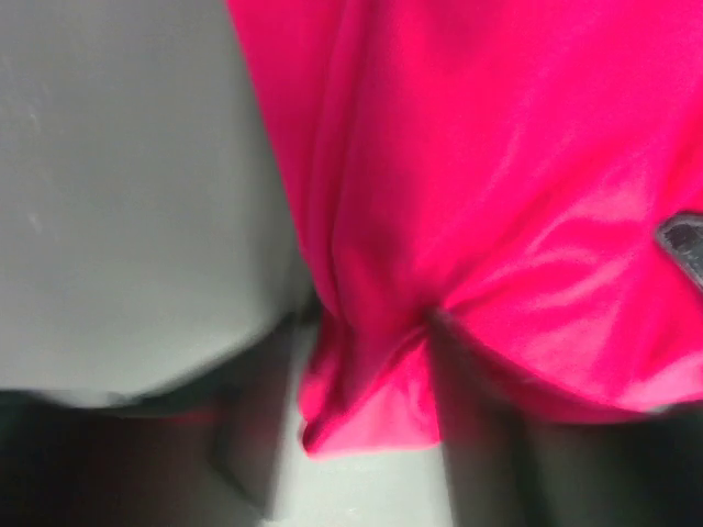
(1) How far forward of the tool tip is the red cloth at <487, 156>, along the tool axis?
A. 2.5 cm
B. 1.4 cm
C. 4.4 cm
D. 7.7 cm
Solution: B
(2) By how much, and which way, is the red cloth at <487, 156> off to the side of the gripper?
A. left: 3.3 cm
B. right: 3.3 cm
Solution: B
